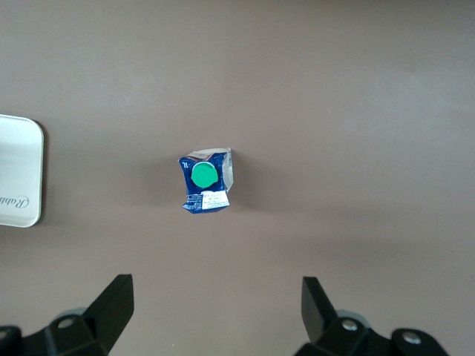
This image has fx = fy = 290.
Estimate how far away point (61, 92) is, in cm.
54.9
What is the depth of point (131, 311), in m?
0.151
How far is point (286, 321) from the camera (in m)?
0.618
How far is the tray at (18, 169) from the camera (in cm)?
58.5
